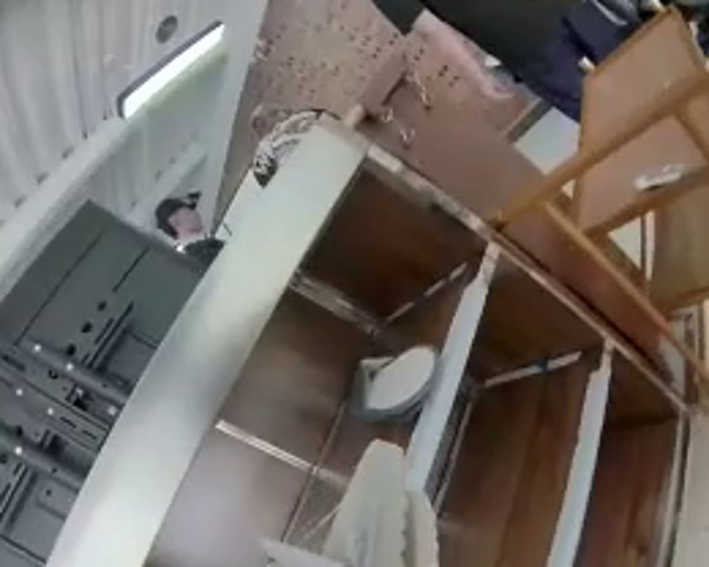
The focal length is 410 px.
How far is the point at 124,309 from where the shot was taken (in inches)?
38.55

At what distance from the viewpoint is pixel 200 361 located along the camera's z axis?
37.7 centimetres

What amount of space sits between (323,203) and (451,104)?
1.336ft

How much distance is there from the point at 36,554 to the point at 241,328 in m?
0.89

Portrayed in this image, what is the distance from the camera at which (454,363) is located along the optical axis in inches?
20.41

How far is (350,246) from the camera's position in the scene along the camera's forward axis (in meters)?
0.78

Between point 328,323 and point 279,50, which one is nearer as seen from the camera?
point 328,323

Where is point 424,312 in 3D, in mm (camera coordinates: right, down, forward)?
(123, 49, 721)

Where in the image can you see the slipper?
(377, 530)

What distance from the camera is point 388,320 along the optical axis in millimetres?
909

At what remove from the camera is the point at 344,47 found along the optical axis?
3541 millimetres

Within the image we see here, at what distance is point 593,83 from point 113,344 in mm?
1390

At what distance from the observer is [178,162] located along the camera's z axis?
4851 millimetres

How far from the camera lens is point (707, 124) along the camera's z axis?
48.4cm

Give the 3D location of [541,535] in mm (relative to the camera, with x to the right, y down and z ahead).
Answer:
(301, 393, 534)

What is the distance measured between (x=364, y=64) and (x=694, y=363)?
3.64m

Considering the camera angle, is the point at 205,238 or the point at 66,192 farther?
the point at 66,192

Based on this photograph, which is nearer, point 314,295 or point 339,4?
point 314,295
